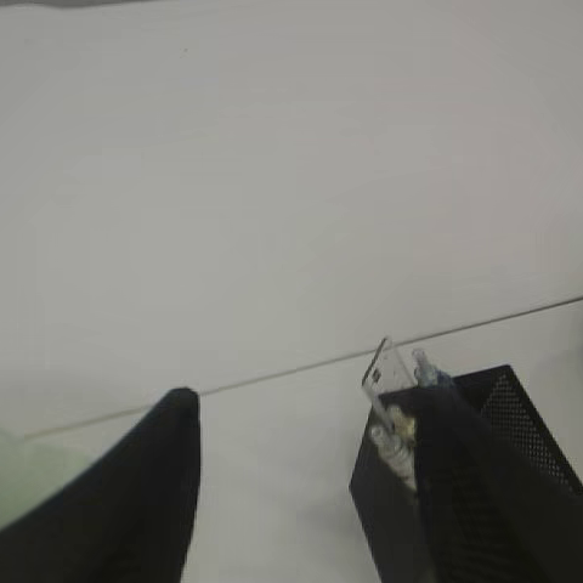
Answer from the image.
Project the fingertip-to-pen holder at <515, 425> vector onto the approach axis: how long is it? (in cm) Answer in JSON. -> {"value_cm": 14.6}
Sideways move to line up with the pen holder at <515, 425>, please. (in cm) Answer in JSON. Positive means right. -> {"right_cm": 10.3}
